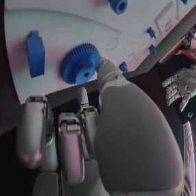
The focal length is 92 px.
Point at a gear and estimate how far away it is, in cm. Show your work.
Position in the image: (79, 63)
Edge pixels: (64, 80), (96, 48)
Span in pixels = √((96 − 64)² + (80 − 48)²) = 45 px
Physical span ≈ 5.8 cm
Depth = focal length × physical span / span in pixels = 92 × 5.8 / 45 = 11.9 cm
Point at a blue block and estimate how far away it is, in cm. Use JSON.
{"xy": [33, 52], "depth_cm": 5.0}
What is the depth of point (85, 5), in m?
0.066
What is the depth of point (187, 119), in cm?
215.4
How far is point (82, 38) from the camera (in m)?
0.101
